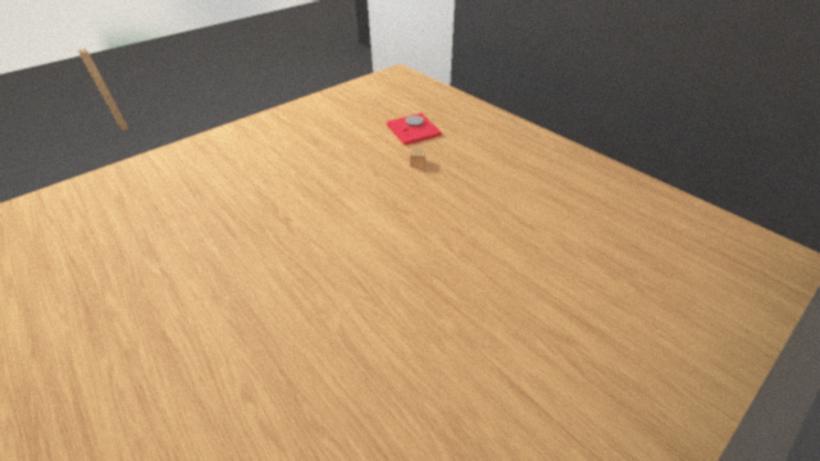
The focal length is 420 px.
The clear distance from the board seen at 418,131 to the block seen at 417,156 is 6.1 centimeters.
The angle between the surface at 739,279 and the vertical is 90°.
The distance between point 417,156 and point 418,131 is 14.3 centimeters.
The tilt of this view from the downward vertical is 47°.
